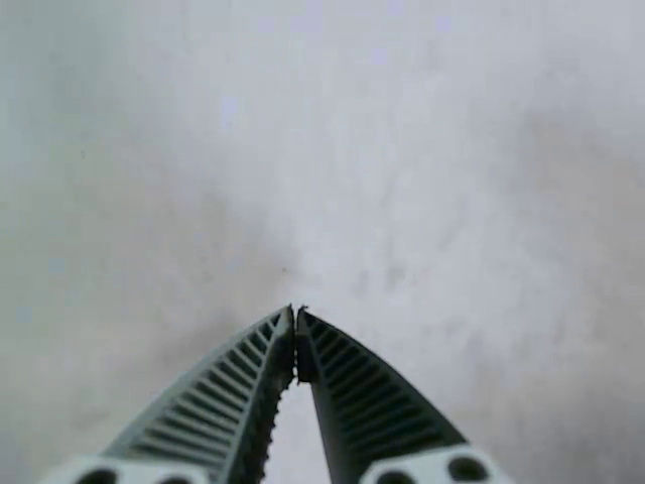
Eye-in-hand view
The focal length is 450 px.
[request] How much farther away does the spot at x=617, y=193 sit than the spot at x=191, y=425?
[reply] 5.7 cm
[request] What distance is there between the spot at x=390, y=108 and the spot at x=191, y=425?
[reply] 10.4 cm
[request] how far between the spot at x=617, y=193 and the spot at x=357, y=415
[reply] 11.1 cm
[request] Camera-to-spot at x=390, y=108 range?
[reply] 14.1 cm
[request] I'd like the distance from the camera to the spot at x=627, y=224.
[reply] 14.2 cm
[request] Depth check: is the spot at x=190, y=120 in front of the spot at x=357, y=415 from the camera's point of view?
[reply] no
